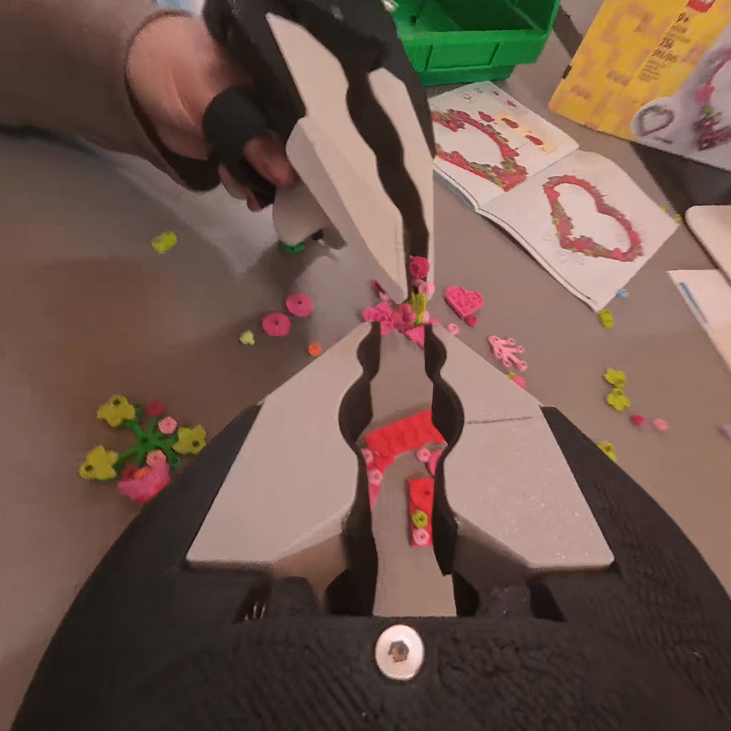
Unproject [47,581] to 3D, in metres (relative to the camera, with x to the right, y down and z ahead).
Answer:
(-0.125, 0.086, 0.181)

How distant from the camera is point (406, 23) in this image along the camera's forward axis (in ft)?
1.49

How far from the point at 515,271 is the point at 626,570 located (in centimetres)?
27.6

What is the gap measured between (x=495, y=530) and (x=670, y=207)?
45.8cm

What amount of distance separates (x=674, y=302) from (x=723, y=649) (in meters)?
0.35

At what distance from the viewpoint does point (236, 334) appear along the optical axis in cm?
24.6

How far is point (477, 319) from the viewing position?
0.28 metres

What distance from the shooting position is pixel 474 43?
0.36 m

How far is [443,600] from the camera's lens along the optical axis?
0.19m

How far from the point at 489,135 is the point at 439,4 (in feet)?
0.79

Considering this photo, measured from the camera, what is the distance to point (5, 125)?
11.54 inches

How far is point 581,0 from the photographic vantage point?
58.7 cm

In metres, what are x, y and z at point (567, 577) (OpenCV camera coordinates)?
(0.031, 0.032, 0.059)

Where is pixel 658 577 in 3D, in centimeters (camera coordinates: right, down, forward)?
(4.4, 3.1, 5.8)

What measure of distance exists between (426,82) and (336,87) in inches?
12.40

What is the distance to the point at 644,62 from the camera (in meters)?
0.36

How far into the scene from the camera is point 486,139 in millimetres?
375
